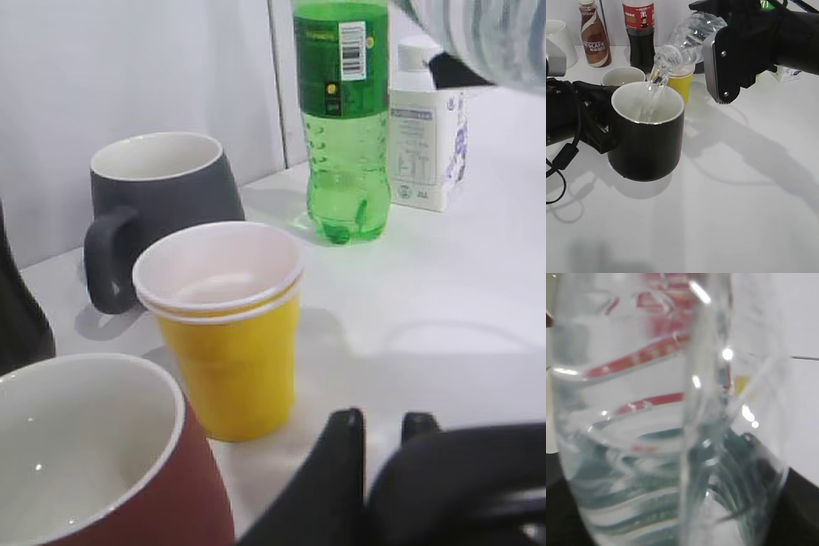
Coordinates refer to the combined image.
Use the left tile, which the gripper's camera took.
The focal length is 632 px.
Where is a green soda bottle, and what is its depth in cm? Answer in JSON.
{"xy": [340, 115], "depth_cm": 40.3}
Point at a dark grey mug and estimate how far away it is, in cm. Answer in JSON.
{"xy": [154, 206], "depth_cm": 34.9}
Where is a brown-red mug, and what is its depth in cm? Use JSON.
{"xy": [70, 490], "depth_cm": 22.5}
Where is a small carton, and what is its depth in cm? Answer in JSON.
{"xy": [427, 123], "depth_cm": 46.4}
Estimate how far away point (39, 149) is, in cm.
42.7
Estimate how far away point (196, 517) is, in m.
0.19
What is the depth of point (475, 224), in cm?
48.2
